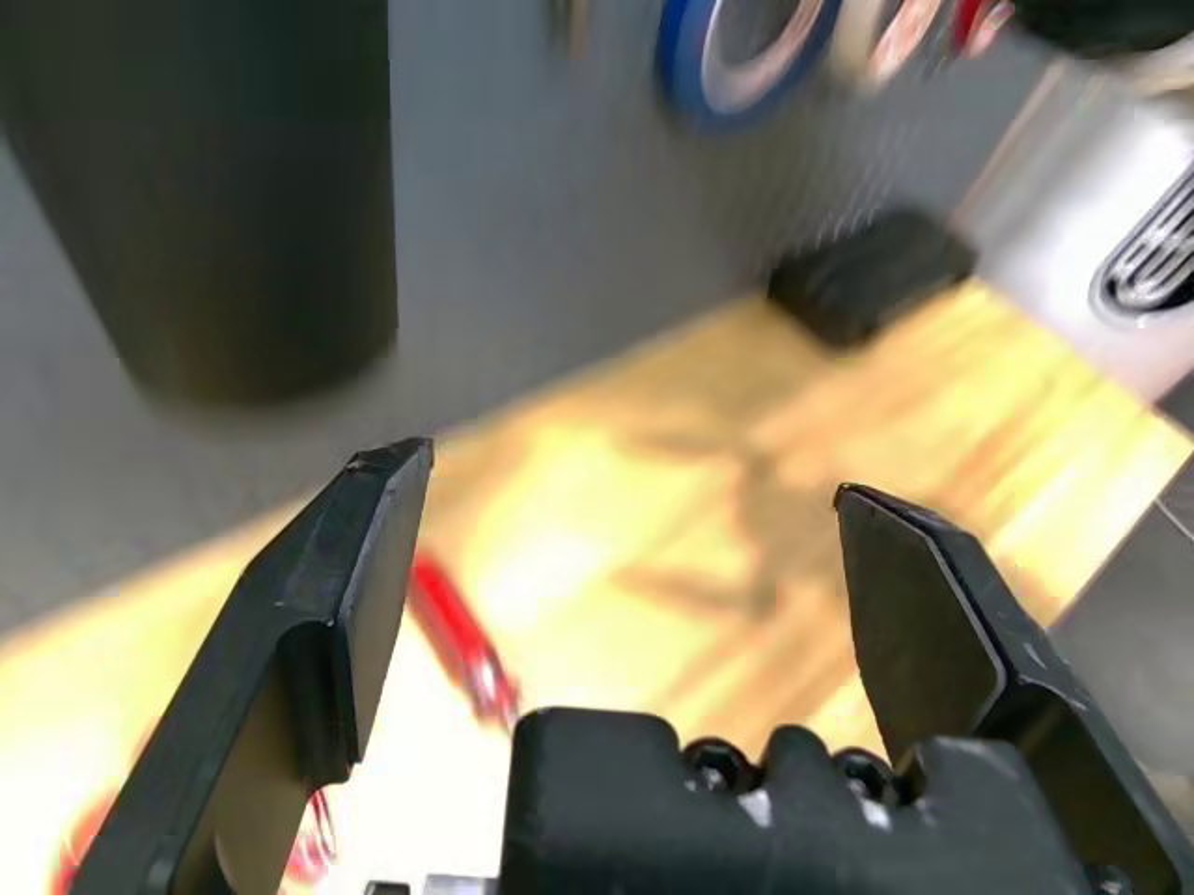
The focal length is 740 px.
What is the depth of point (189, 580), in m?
0.324
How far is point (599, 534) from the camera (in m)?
0.397
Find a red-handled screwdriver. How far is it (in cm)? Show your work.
Pixel: (461, 644)
Edges: (439, 657), (482, 630)
Size in pixels = sqrt((482 - 439)**2 + (657 - 630)**2) = 51 px
True size ~ 2.3 cm
Distance from the camera = focal length * true size / size in pixels = 740 * 2.3 / 51 = 33.4 cm
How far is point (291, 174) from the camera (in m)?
0.123
